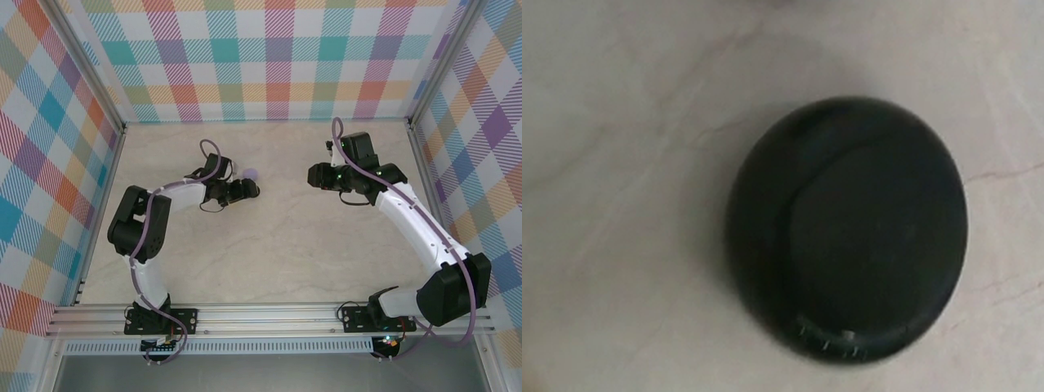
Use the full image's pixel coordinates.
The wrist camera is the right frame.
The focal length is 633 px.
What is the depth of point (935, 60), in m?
0.141
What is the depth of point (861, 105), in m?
0.111
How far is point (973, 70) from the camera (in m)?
0.147
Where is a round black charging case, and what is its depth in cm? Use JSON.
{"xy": [850, 230], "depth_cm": 11.0}
